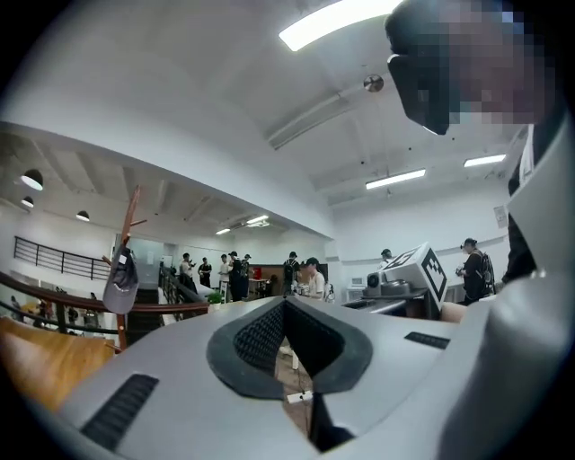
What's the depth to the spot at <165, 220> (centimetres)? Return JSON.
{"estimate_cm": 433.0}
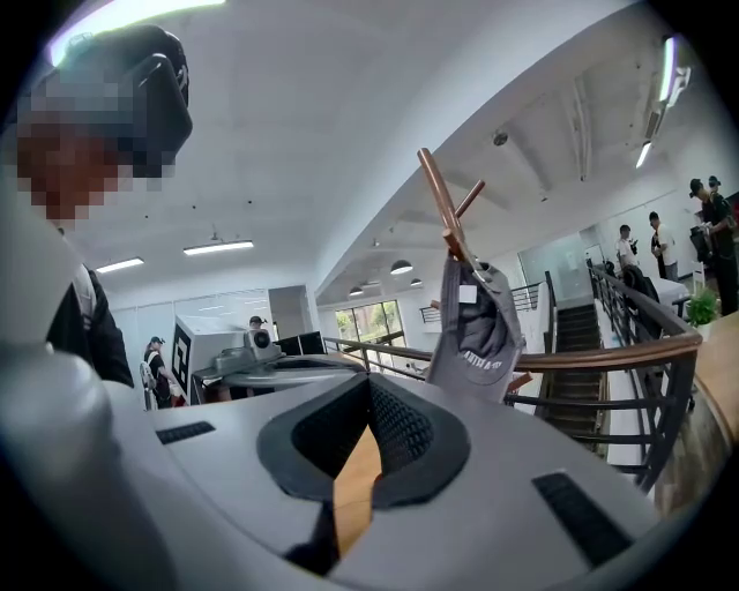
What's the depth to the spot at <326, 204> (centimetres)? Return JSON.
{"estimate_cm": 265.3}
